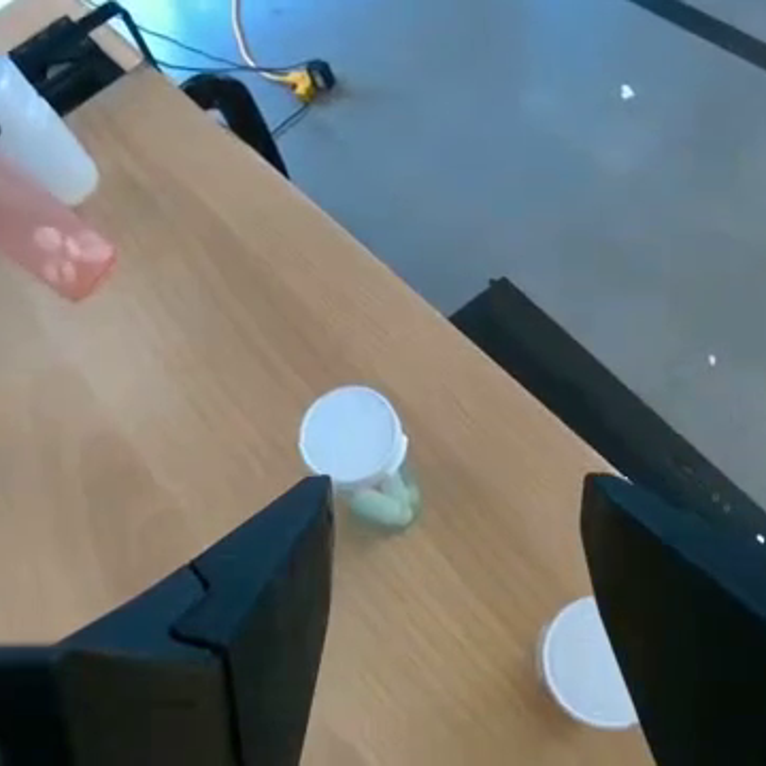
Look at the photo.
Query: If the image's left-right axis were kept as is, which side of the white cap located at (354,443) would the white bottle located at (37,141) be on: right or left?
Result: Left
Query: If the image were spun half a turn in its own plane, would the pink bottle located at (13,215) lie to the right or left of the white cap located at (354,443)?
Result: Right
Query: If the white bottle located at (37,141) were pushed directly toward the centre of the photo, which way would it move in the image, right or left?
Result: Right
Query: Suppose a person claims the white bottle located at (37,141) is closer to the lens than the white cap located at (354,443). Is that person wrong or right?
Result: Wrong
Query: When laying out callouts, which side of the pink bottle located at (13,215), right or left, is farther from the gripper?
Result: Left
